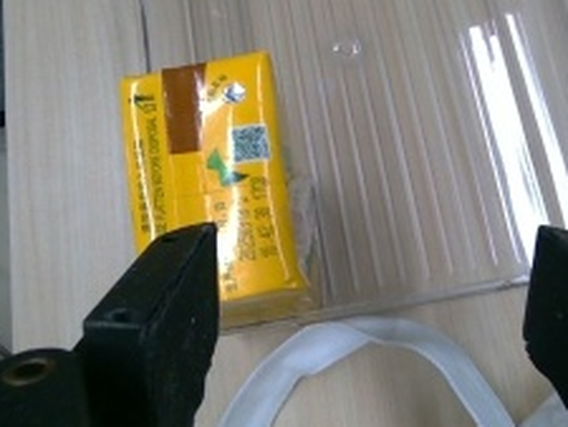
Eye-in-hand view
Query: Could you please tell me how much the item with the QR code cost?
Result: Sorry, the photo can't show that.
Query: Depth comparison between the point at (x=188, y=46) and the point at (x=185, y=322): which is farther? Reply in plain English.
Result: Of the point at (x=188, y=46) and the point at (x=185, y=322), the more remote from the camera is the point at (x=188, y=46).
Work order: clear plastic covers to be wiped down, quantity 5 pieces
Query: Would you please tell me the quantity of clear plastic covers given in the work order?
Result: The work order lists 5 pieces.
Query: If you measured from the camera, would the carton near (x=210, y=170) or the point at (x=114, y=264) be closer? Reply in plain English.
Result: Checking the carton near (x=210, y=170) against the point at (x=114, y=264), the one with less depth is the carton near (x=210, y=170).
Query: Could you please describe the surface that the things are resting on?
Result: They are resting on a pale surface with a wood-grain look.
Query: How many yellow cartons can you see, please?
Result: There is one yellow carton.
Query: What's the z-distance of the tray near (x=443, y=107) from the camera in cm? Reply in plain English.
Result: The depth of the tray near (x=443, y=107) is 25.9 centimeters.
